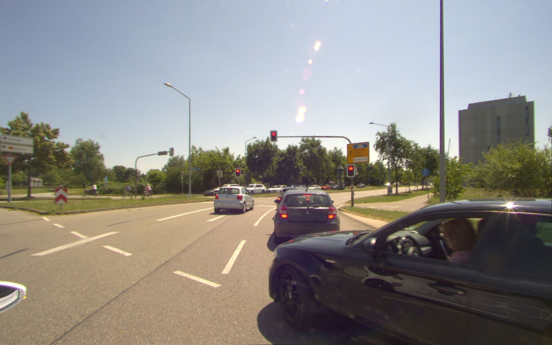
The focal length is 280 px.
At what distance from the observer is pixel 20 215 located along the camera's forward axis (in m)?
13.0

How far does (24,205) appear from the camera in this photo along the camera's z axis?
15606 mm

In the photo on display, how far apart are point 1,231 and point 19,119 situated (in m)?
36.1

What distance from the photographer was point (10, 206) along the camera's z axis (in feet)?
54.0

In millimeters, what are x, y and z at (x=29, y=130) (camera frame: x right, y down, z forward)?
(-29131, -5331, 33291)

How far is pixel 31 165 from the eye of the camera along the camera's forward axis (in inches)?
1421

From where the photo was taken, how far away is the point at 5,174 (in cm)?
4288

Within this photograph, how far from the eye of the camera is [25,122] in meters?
35.6

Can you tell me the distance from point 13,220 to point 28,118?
34.0 meters

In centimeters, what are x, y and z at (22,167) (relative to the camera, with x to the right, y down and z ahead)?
(-3275, -123, 3646)

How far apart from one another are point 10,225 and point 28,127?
34394 millimetres

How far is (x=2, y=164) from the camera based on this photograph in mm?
34901

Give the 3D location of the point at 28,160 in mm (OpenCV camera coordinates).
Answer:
(-32056, -2106, 36509)

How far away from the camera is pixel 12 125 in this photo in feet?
111

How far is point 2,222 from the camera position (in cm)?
1069
